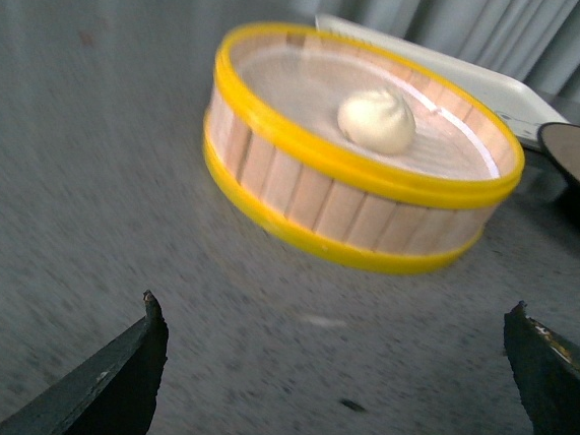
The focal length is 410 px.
(1) What's the minimum gripper opening that fits around the cream-white bun at (377, 119) (m)?
Solution: 0.06 m
(2) Which is closer to where the photo was taken from, the round yellow-rimmed wooden-slat steamer basket at (317, 203) or the cream-white bun at (377, 119)?
Solution: the round yellow-rimmed wooden-slat steamer basket
